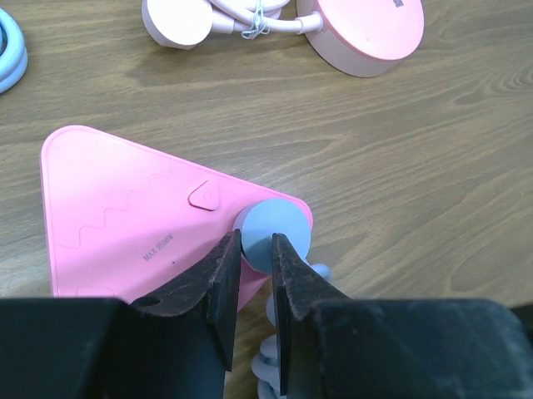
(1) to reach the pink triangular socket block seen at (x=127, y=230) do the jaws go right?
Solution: No
